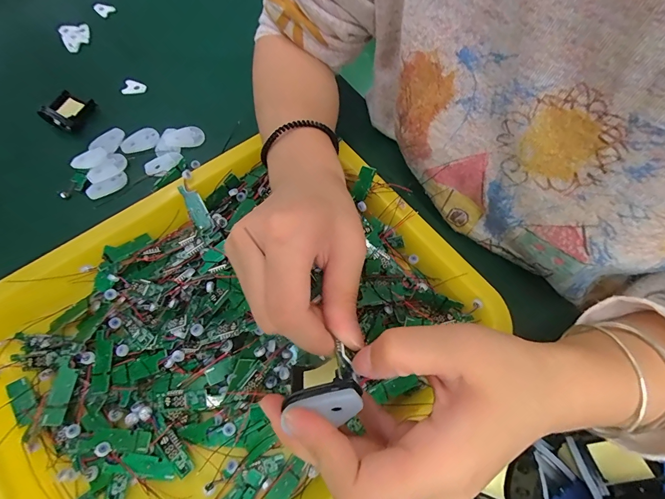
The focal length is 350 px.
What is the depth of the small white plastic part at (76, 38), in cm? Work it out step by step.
Edge pixels: (57, 31), (90, 31)
Real span ≈ 3.7 cm
Span in the image = 90 − 57 = 33 px
Depth = focal length × real span / span in the image = 350 × 3.7 / 33 = 39.2 cm
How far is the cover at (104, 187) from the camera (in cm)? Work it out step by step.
Edge pixels: (86, 195), (127, 178)
Real span ≈ 4.1 cm
Span in the image = √((127 − 86)² + (195 − 178)²) = 44 px
Depth = focal length × real span / span in the image = 350 × 4.1 / 44 = 32.6 cm
